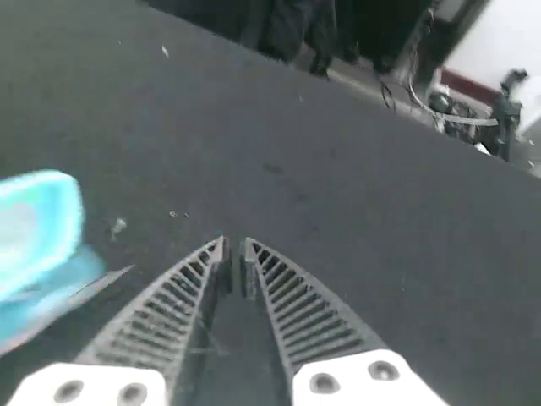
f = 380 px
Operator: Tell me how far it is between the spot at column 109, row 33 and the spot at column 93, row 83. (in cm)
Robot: around 7.0 cm
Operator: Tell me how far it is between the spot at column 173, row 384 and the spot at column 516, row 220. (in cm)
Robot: around 34.0 cm
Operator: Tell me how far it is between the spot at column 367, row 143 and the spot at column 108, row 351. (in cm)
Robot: around 30.6 cm
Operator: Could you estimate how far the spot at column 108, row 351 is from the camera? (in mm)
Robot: around 83 mm
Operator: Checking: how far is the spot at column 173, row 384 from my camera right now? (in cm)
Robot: around 7.8 cm
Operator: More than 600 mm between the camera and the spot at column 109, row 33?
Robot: nope
